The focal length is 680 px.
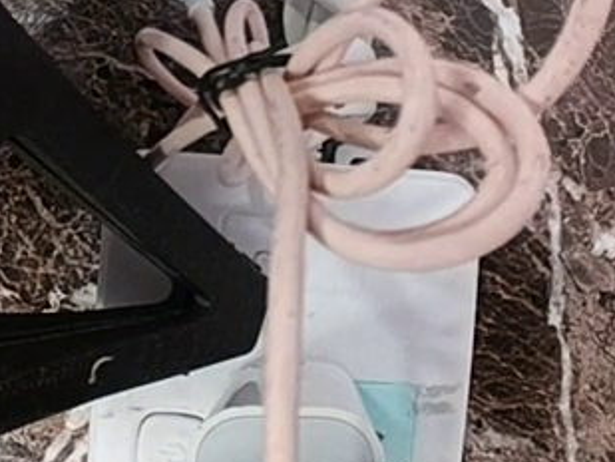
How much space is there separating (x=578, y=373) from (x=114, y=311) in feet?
0.402

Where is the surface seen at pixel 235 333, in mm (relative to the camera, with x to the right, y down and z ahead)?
(-13, 19, 124)

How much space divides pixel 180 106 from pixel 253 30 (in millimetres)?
26

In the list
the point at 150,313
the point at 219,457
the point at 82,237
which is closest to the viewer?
the point at 219,457

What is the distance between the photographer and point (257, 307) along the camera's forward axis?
127 mm

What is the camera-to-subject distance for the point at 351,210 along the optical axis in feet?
0.450

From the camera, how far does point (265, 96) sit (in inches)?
4.14

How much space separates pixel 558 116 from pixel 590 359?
66mm

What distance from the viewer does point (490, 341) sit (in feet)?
0.556

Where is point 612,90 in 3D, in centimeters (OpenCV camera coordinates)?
(8.6, -3.8, 17.6)

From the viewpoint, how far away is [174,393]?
0.437ft

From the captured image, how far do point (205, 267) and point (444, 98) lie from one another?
50mm

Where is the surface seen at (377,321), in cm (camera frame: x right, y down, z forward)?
(1.4, 1.8, 13.6)

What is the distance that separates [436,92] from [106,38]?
106 mm

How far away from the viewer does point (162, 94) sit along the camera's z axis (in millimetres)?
166

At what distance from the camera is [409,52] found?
0.090 metres

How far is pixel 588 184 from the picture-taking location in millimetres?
174

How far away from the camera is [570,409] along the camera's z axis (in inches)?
6.71

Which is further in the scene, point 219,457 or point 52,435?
point 52,435

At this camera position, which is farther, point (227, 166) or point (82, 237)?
point (82, 237)

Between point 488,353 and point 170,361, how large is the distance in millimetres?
89

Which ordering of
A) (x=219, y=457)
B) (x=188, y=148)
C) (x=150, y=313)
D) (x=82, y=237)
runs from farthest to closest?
(x=82, y=237) > (x=188, y=148) > (x=150, y=313) > (x=219, y=457)
